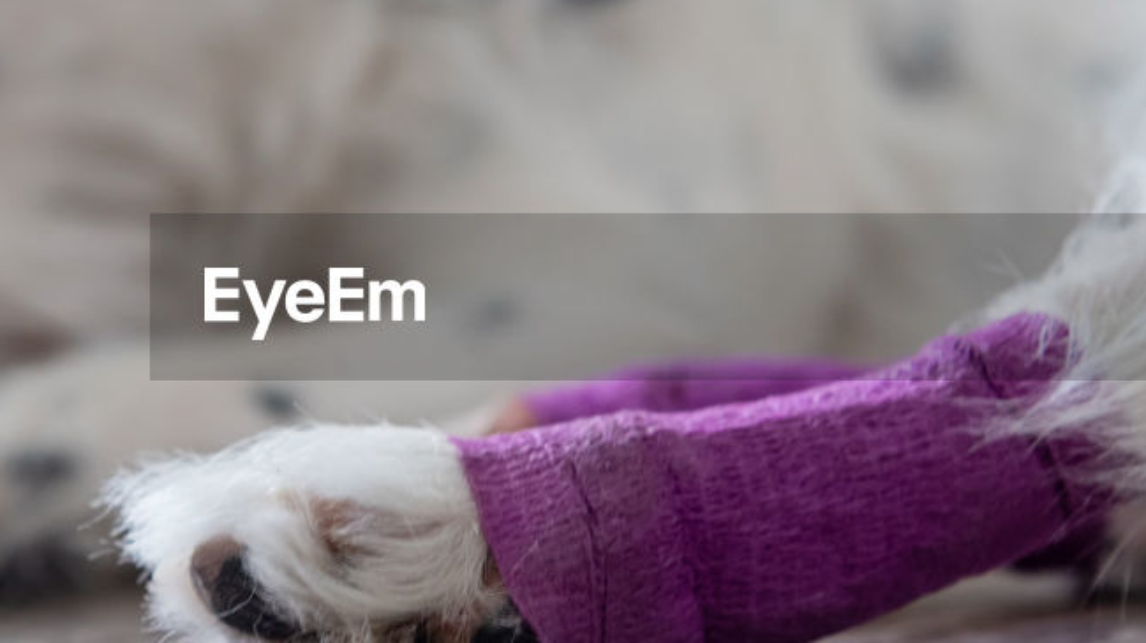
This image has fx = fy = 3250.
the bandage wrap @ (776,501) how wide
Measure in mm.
approx. 38 millimeters
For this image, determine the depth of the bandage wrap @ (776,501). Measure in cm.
approx. 43.1 centimeters
